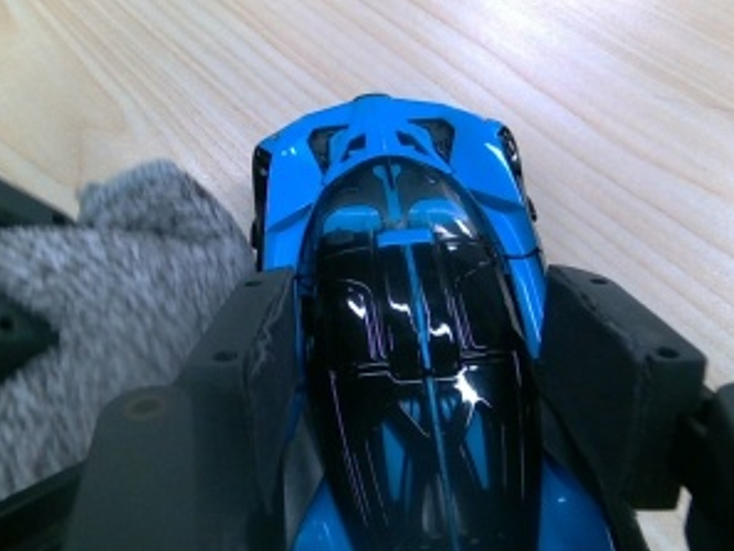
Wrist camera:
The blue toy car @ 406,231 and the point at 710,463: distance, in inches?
about 2.2 in
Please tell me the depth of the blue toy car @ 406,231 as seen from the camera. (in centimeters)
about 9.6 cm
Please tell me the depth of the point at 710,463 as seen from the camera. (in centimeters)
about 6.2 cm
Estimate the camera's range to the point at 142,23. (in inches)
about 7.7 in
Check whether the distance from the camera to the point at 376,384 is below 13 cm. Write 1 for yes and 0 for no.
1
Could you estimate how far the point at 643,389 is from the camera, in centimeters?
about 6.6 cm
